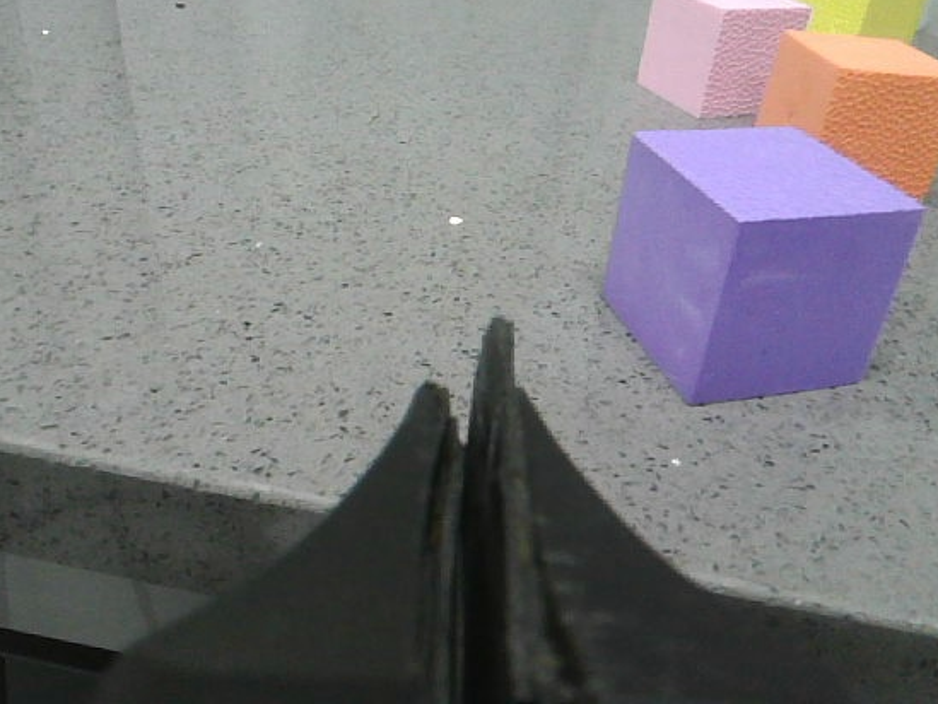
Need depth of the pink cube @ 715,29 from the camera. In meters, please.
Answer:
0.441
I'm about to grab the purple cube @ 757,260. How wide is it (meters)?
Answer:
0.081
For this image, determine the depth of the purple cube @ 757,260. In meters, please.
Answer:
0.218
